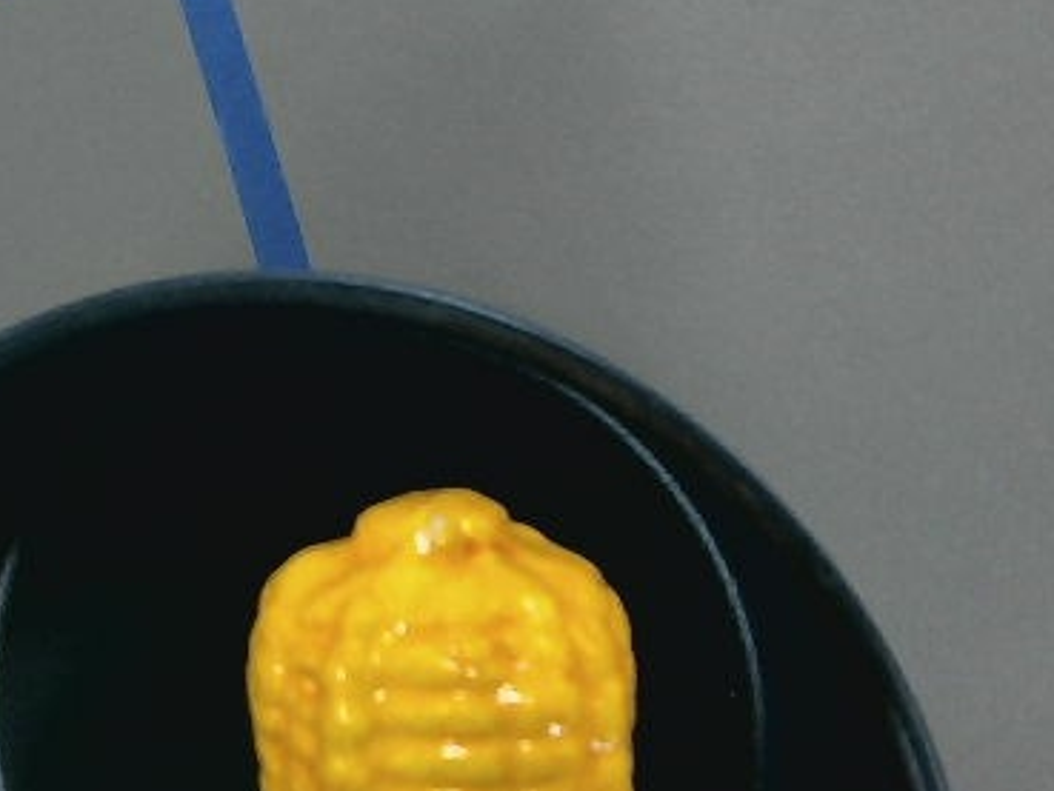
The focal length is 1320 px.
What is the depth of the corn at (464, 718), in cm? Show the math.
Real span ≈ 5.2 cm
Opposite edges: (252, 718), (635, 718)
Span in the image = 635 - 252 = 383 px
Depth = focal length · real span / span in the image = 1320 · 5.2 / 383 = 17.9 cm
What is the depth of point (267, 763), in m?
0.183
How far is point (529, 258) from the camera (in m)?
0.252
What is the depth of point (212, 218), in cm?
26.1
